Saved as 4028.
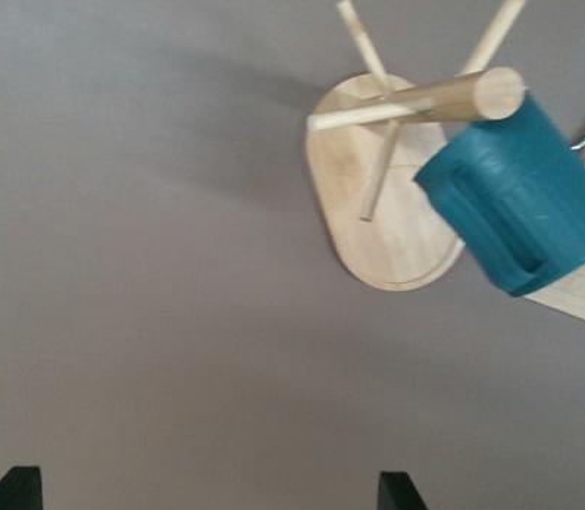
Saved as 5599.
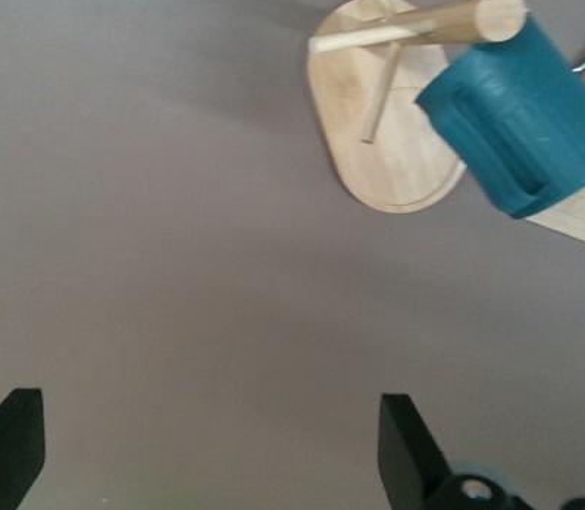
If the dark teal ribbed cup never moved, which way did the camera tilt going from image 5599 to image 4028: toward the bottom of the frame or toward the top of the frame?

toward the top of the frame

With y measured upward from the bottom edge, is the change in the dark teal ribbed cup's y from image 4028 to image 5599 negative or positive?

positive

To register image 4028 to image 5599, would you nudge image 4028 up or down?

up

